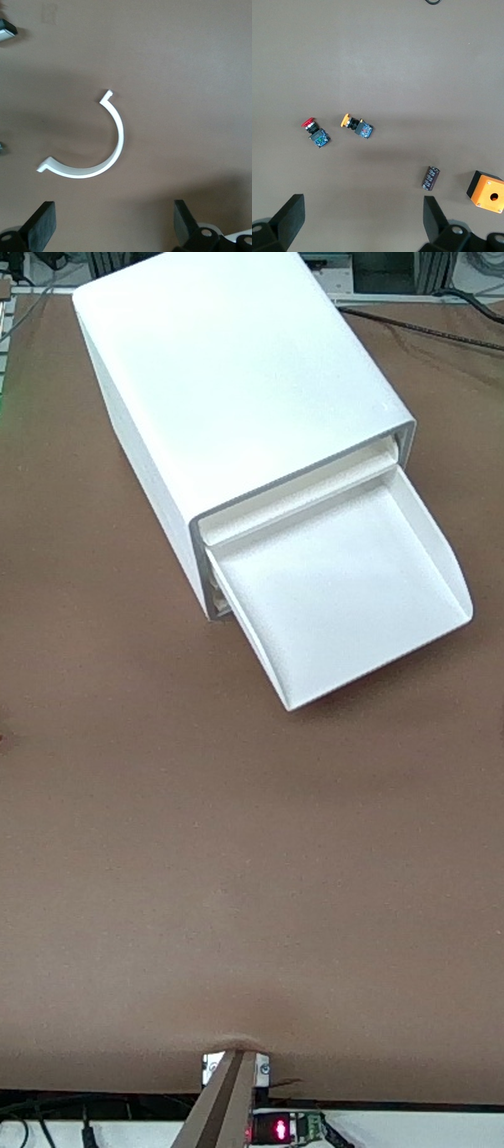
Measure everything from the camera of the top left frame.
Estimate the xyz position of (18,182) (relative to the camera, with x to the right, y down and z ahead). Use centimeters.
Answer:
(-20.8, 10.9, 39.0)

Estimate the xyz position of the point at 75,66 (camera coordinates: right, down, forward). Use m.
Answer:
(-0.083, -0.097, 0.335)

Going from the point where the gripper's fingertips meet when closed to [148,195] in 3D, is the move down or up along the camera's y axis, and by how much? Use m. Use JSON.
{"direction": "down", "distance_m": 0.076}

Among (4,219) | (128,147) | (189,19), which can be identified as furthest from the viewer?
(4,219)

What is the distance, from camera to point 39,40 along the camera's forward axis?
1.055ft

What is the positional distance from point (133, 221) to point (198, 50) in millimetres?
357

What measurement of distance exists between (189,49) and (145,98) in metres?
0.11

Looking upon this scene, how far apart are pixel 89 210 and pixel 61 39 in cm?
32.5

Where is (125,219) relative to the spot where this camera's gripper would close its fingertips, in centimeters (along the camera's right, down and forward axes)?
(0.7, 13.3, 26.2)

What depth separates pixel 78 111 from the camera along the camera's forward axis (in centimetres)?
35.6

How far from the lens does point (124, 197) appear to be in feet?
1.35

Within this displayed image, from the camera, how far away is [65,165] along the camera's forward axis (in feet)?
1.26

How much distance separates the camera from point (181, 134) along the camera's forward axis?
37.8cm

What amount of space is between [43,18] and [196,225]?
1.120 ft

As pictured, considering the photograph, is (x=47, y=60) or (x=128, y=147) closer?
(x=47, y=60)

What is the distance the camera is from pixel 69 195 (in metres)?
0.40

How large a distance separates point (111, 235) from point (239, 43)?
0.45 meters

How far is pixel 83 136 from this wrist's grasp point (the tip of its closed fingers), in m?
0.22

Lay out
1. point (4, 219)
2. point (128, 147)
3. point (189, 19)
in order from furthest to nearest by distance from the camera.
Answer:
point (4, 219)
point (128, 147)
point (189, 19)

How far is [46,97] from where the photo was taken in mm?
347

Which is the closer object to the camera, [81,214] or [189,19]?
[189,19]

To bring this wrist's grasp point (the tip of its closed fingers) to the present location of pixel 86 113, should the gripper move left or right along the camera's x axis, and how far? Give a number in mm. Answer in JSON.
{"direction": "left", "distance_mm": 61}

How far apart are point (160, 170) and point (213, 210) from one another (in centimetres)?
15.6

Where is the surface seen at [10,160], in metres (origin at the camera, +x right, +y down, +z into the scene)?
(-0.215, 0.065, 0.376)

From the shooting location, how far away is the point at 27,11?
0.31 m

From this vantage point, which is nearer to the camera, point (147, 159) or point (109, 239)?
point (147, 159)

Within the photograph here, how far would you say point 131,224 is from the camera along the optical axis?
431 millimetres
